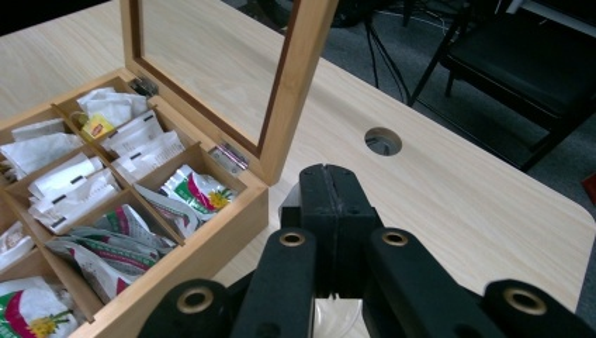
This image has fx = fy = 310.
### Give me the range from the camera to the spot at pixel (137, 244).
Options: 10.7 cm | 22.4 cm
22.4 cm

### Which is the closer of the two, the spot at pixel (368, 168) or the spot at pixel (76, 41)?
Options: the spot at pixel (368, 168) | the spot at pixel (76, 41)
the spot at pixel (368, 168)

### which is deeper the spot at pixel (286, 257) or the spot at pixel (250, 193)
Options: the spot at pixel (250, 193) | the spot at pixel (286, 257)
the spot at pixel (250, 193)

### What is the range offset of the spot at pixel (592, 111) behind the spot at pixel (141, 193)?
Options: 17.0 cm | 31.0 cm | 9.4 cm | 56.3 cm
56.3 cm

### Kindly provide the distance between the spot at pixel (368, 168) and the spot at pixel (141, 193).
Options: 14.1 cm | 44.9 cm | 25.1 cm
25.1 cm

